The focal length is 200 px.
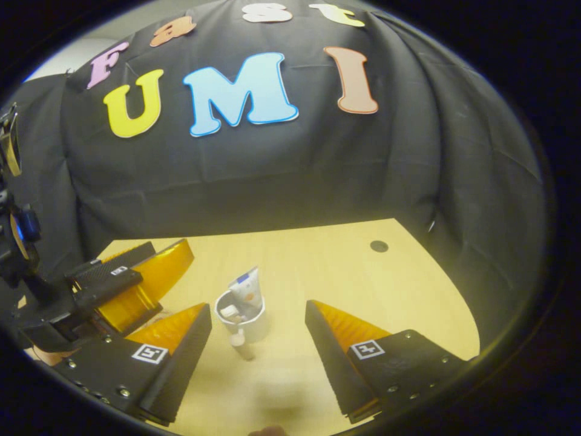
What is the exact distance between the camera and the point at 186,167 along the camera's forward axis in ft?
1.900

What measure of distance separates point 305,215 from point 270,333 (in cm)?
46.0

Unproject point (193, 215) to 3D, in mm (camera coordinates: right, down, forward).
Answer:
(-353, -13, 648)

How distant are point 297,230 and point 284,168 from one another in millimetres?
224

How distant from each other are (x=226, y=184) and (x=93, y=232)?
29.05 inches

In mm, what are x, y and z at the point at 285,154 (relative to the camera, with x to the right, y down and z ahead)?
(-9, -221, 573)

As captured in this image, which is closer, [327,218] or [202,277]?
[202,277]

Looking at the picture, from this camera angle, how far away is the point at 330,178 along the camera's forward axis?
0.616 m

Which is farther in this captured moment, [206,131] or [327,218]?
[327,218]

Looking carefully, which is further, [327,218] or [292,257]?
[327,218]

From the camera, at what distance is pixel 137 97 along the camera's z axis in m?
0.443

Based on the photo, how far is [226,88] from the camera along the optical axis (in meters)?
0.474

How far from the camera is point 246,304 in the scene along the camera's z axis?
0.224 m

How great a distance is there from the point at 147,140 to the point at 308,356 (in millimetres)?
857

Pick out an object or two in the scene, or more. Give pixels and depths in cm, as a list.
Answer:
- toothpaste (247, 287): 21.2 cm
- toothbrush (238, 336): 19.2 cm
- table (341, 266): 43.4 cm

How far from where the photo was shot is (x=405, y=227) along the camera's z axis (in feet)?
2.275

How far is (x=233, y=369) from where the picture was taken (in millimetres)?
203

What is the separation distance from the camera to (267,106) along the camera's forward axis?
50.6 centimetres
